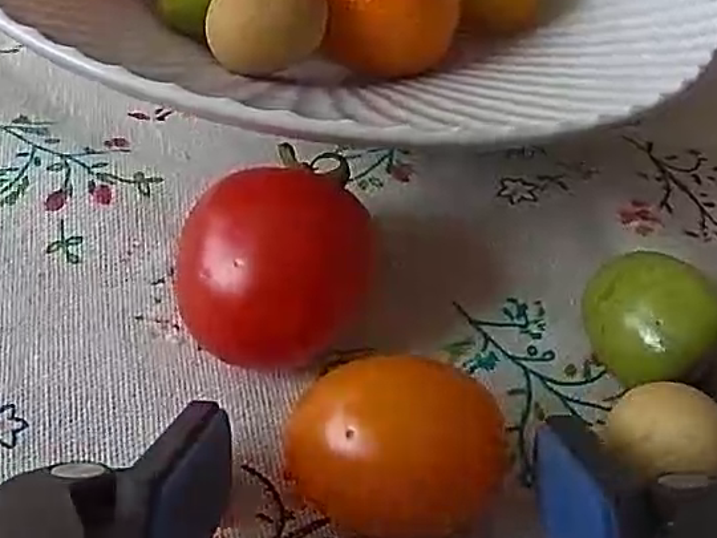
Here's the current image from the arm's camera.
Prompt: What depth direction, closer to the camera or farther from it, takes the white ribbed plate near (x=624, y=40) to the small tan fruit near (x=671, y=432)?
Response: Closer.

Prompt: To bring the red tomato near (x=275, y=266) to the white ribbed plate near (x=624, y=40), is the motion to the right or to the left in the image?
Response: Right.

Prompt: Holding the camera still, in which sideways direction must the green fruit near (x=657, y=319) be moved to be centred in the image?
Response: Left.

